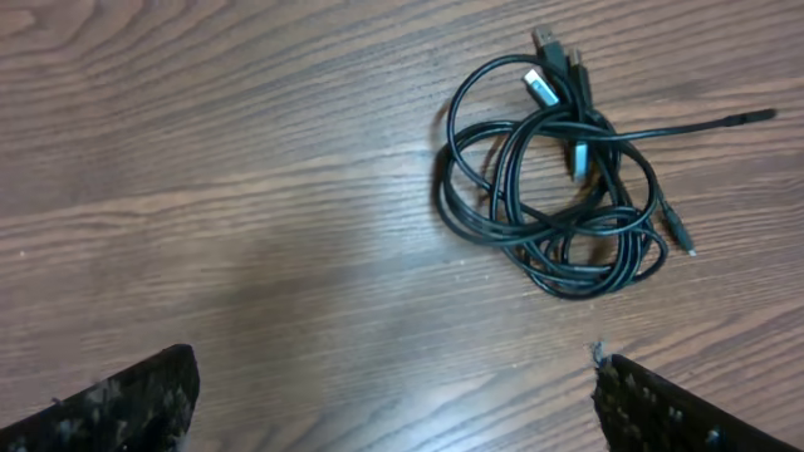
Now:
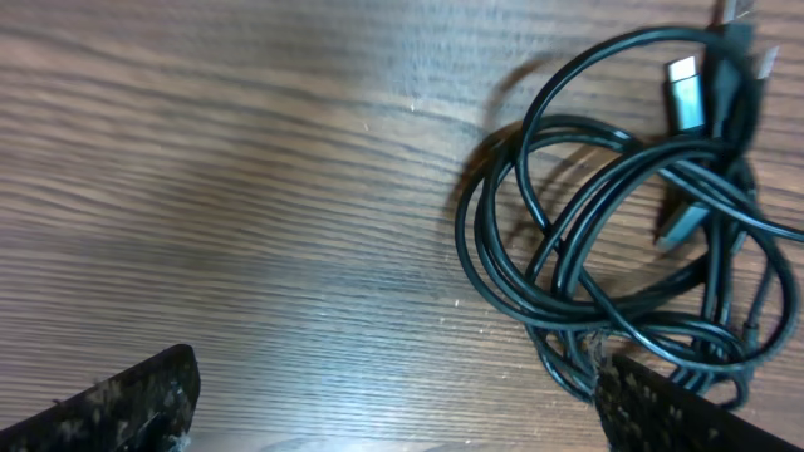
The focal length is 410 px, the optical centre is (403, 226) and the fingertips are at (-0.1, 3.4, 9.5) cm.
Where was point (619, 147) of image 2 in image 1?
[511, 129]
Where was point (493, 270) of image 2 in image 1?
[470, 224]
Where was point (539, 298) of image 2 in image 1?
[502, 228]
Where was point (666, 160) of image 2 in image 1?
[538, 124]
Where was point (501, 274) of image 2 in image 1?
[475, 223]
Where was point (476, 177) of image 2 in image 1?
[439, 178]
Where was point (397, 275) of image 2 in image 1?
[417, 256]
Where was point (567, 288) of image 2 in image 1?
[517, 217]
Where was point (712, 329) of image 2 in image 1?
[621, 209]
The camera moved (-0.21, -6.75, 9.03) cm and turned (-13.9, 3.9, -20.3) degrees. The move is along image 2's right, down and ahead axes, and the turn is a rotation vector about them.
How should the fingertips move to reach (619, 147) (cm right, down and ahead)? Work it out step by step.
In image 1: (511, 129)
Lens distortion: small
With the camera's turn undone = (511, 129) rotated by (13.9, -3.9, 20.3) degrees = (536, 64)
Disparity in x = 536 - 619 = -83 px
Pixels from centre = 536 - 403 = 133 px
Depth = (focal length * move right - pixels from centre * move ahead) / disparity = (410 * (-0.21) - 133 * 9.03) / (-83) = (-86.1 - 1200.99) / (-83) = -1287.09 / (-83) = 15.5 cm
Right of the camera = (x - centre x) * depth / focal length = (619 - 403) * 15.5 / 410 = 8.2 cm
Down from the camera = (y - centre y) * depth / focal length = (147 - 226) * 15.5 / 410 = -3.0 cm
From the fingertips = (right, down, depth) - fingertips = (8.2, -3.0, 15.5) - (-0.1, 3.4, 9.5) = (8.3, -6.4, 6.0) cm
Between the fingers? no
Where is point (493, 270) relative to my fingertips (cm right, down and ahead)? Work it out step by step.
In image 1: (470, 224)
Lens distortion: small
With the camera's turn undone = (470, 224) rotated by (13.9, -3.9, 20.3) degrees = (458, 144)
Disparity in y = 144 - 270 = -126 px
Pixels from centre = 144 - 226 = -82 px
Depth = (focal length * move down - pixels from centre * move ahead) / disparity = (410 * (-6.75) - (-82) * 9.03) / (-126) = (-2767.5 - (-740.46)) / (-126) = -2027.04 / (-126) = 16.1 cm
Right of the camera = (x - centre x) * depth / focal length = (493 - 403) * 16.1 / 410 = 3.5 cm
Down from the camera = (y - centre y) * depth / focal length = (270 - 226) * 16.1 / 410 = 1.7 cm
From the fingertips = (right, down, depth) - fingertips = (3.5, 1.7, 16.1) - (-0.1, 3.4, 9.5) = (3.6, -1.7, 6.6) cm
Between the fingers? no
